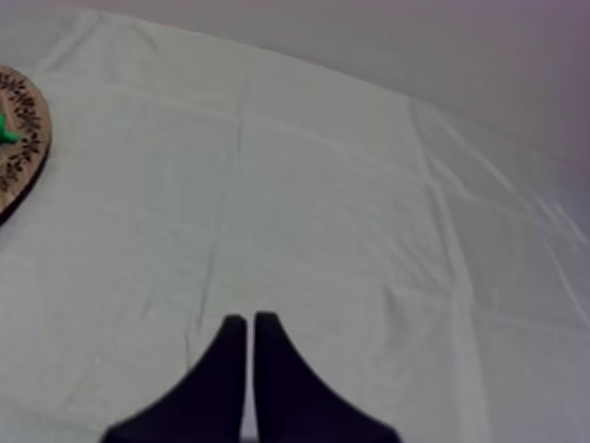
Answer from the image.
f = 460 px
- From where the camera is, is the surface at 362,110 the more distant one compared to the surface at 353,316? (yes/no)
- Yes.
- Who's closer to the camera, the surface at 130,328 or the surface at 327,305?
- The surface at 130,328.
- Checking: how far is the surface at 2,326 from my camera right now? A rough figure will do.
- 24 centimeters.
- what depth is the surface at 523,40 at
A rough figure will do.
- 56 centimeters.
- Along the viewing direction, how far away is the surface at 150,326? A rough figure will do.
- 28 centimeters.
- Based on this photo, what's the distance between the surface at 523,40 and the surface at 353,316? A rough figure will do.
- 49 centimeters.
